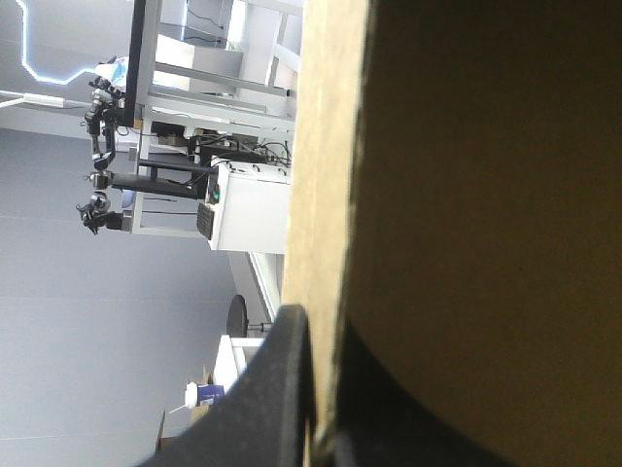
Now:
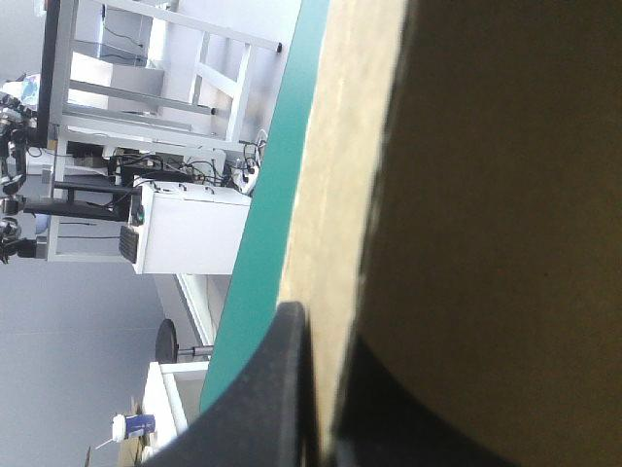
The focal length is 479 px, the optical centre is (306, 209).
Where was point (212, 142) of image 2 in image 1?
[285, 124]
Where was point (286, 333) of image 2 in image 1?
on the gripper
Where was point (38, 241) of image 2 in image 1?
[124, 215]
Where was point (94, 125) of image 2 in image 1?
[177, 106]
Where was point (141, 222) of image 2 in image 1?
[217, 200]
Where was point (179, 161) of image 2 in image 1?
[254, 142]
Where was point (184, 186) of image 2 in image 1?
[257, 167]
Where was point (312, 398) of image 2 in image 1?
on the gripper
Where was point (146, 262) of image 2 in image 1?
[220, 239]
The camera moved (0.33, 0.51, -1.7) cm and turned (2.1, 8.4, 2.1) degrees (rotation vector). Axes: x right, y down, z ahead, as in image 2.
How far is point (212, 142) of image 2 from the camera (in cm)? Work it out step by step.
Same point in image 1: (285, 124)
Lens distortion: small
Without the rotation = (285, 124) rotated by (-2.1, -8.4, -2.1) degrees = (211, 143)
Disparity in x = 211 - 212 = -1 px, too small to triangulate
Estimated depth ≈ 295.9 cm
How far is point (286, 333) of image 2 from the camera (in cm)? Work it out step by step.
Same point in image 1: it moves with the camera, so can't triangulate
Estimated depth ≈ 9.8 cm
